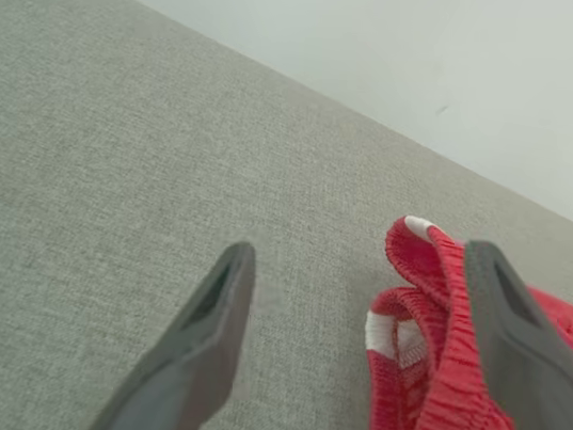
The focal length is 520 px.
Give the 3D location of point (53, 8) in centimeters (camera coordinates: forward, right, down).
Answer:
(32.8, -13.5, -12.1)

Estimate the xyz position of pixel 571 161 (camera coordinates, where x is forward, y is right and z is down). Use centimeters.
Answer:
(62.9, 36.5, -6.9)

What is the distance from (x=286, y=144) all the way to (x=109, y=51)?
11.1 cm

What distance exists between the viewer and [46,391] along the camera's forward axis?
15.8cm

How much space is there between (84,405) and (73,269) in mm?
51

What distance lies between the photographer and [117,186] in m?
0.23

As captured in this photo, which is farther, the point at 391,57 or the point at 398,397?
the point at 391,57

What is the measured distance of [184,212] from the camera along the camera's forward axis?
0.23 meters

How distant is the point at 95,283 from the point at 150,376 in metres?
0.12

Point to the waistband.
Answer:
(427, 370)

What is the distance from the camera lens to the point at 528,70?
571 mm

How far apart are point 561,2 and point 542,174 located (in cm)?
21.0

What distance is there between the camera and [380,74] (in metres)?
0.58

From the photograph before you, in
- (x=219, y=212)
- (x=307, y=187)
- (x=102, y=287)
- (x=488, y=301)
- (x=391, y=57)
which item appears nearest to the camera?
(x=488, y=301)

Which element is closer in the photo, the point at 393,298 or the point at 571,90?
the point at 393,298

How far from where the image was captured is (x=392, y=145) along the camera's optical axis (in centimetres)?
40.5

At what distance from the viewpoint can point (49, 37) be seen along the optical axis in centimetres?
29.6

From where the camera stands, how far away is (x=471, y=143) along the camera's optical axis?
62.1cm
